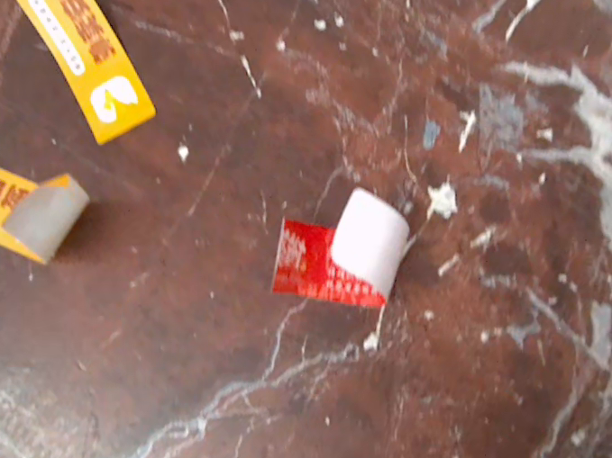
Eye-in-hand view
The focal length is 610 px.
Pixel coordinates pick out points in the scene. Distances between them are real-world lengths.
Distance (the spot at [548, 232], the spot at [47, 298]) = 6.0 inches
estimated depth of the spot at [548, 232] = 7.0 inches
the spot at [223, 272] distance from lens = 7.5 inches
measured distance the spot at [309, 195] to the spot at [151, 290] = 2.1 inches
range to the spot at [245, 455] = 7.0 inches
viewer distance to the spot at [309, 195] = 7.5 inches
